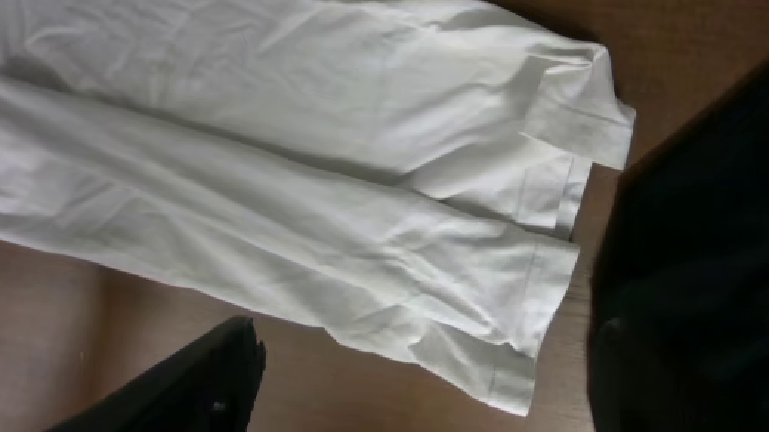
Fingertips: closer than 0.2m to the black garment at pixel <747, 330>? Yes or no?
No
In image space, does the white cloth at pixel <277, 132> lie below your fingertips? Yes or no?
No.
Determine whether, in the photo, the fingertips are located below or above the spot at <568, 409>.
In the photo, the fingertips are above the spot at <568, 409>.
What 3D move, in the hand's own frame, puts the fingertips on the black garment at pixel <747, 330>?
Move 0.186m to the right, 0.130m down and 0.141m forward.
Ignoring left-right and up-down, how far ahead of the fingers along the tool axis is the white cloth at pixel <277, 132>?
Estimated 0.235m.
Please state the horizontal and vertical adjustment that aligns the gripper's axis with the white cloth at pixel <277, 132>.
To center the white cloth at pixel <277, 132> on the tool axis, the gripper moves 0.103m to the left and 0.043m down.
